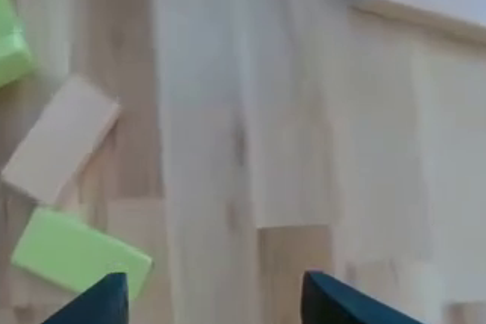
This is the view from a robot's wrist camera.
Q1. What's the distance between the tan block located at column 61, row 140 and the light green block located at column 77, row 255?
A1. About 2.3 in

